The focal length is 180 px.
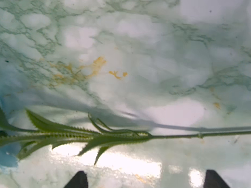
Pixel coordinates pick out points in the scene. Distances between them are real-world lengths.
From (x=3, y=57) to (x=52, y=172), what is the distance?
9.8cm

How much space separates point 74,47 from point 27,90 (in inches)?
2.08

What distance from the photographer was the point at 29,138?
0.490 ft

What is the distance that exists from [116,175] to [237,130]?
0.322 feet

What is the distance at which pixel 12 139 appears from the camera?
14.5cm

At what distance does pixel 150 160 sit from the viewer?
14.3 cm

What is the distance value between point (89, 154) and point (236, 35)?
136mm

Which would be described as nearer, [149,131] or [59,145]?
[149,131]

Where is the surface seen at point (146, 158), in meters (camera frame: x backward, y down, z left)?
(-0.144, 0.046, -0.017)

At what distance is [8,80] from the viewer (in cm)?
15.5

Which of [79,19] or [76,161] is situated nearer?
[79,19]

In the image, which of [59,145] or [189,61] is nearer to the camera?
[189,61]

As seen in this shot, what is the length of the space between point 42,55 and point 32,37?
1.5 centimetres

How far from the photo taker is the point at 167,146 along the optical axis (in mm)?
137

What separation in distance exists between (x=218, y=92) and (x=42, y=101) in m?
0.133

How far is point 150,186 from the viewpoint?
148 millimetres

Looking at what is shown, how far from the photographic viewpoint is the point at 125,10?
11.9 centimetres

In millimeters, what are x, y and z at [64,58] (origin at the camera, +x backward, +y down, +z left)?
(-139, -25, 45)

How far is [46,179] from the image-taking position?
0.558 ft

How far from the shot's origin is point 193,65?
0.118m

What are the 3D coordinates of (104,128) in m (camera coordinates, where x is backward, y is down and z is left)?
(-0.145, 0.025, 0.015)
